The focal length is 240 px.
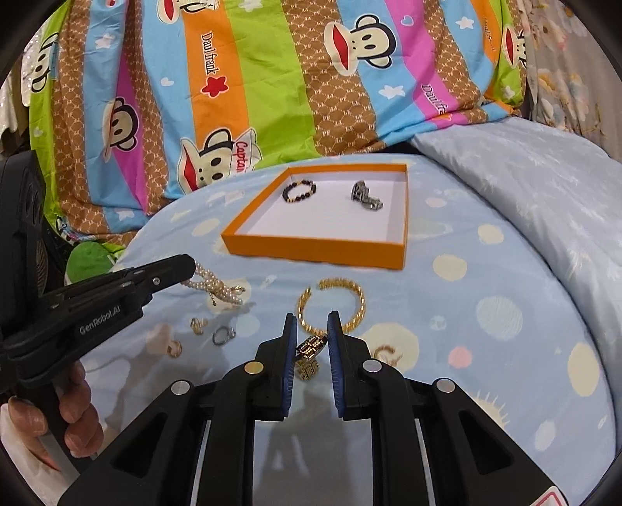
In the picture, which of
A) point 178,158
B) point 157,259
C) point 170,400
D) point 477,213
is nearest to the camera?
point 170,400

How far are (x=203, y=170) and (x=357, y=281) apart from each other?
468 millimetres

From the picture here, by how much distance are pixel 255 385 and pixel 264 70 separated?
64.6cm

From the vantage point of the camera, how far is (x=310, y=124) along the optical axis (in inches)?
19.15

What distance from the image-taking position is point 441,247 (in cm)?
22.8

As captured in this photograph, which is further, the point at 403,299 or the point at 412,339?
the point at 403,299

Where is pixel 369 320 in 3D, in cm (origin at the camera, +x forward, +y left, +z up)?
(18.7, -4.6, -4.7)

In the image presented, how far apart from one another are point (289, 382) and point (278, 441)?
0.098 metres

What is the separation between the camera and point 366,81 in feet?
1.506

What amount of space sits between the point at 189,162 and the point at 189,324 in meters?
0.440

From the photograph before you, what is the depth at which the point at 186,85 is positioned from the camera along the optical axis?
0.419m

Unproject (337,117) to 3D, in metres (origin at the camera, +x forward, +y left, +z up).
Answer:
(0.482, -0.057, 0.333)

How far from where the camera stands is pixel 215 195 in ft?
1.463

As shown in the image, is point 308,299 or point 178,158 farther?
point 178,158

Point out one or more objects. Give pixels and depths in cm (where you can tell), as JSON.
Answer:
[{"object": "silver ring", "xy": [224, 336]}, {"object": "pearl necklace", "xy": [218, 287]}, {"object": "gold ring", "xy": [198, 325]}, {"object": "gold bangle", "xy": [332, 306]}, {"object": "gold watch", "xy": [310, 352]}, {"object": "gold earring", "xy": [385, 352], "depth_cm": 16.3}]

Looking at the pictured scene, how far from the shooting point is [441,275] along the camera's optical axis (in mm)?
202

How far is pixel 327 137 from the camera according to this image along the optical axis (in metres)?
0.472

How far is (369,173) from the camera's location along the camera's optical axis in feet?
1.194
